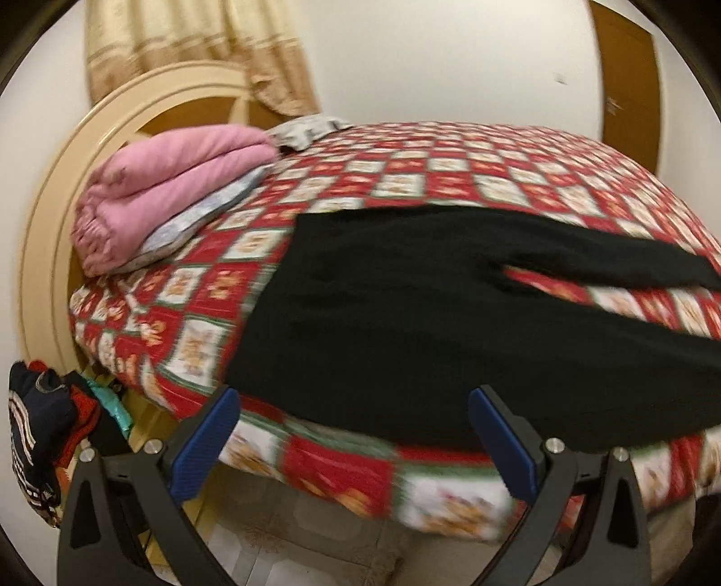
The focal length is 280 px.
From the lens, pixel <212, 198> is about 520mm away.
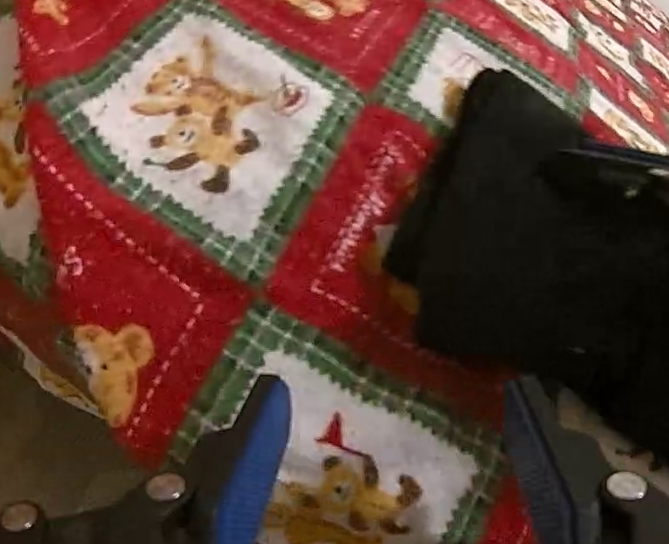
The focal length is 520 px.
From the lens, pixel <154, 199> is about 151mm away.
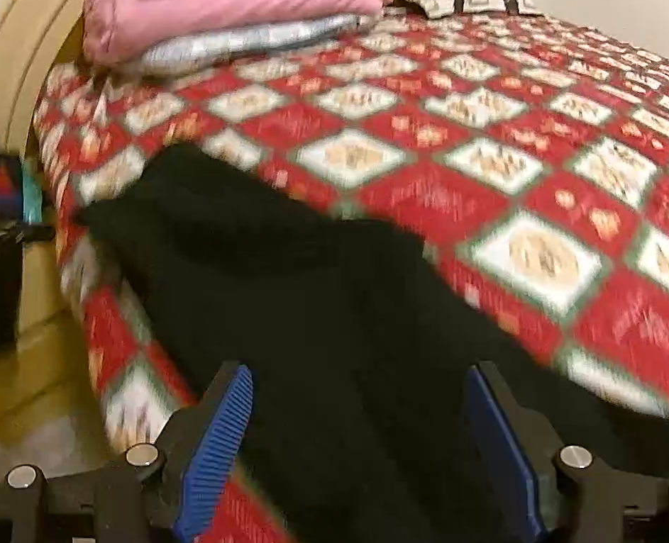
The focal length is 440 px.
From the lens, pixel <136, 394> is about 250mm away.
